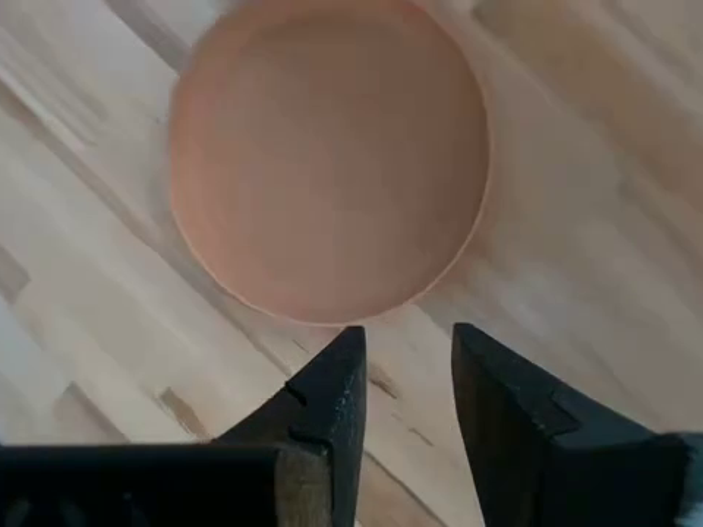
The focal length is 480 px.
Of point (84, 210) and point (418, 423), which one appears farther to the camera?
point (84, 210)

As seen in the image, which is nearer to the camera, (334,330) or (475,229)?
(475,229)

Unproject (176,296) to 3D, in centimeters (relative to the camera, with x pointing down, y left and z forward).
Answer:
(2.2, 11.5, 31.5)

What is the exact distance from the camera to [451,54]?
24.8 cm

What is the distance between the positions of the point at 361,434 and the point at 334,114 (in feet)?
0.703

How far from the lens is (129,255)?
32.0 cm

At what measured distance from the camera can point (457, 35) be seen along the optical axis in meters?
0.247

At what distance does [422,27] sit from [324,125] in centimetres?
7.4

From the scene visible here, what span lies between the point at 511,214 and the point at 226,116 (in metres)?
0.176

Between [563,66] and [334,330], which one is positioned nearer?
[563,66]

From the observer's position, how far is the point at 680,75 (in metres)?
0.224

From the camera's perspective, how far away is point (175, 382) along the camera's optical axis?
0.326 m

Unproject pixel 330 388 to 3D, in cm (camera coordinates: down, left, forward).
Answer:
(1.9, 0.3, 7.3)

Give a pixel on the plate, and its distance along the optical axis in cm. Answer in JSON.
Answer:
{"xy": [327, 154], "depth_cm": 27.5}

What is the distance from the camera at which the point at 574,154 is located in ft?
0.792

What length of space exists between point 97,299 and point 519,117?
0.295m

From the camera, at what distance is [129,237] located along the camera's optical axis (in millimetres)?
318

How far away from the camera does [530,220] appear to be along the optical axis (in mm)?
252
